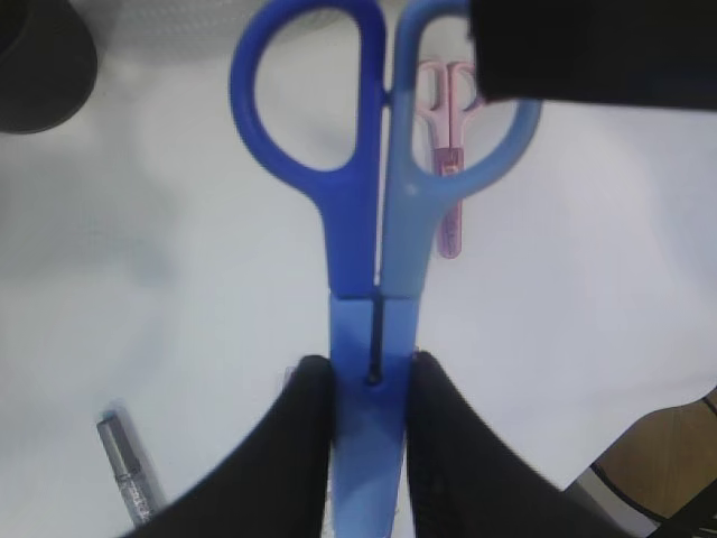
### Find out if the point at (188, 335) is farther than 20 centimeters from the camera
yes

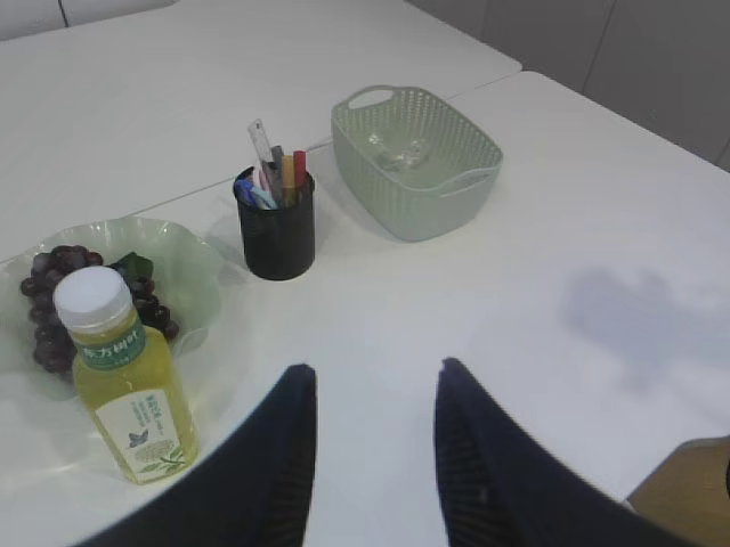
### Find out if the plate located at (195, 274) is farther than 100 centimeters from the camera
no

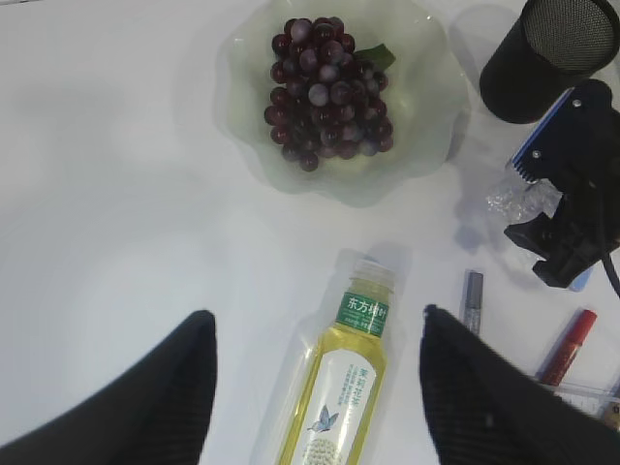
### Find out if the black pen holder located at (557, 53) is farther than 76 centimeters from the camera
no

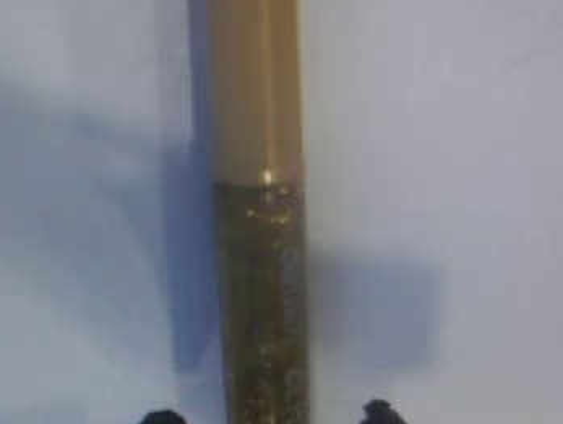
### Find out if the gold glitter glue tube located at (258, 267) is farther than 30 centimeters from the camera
no

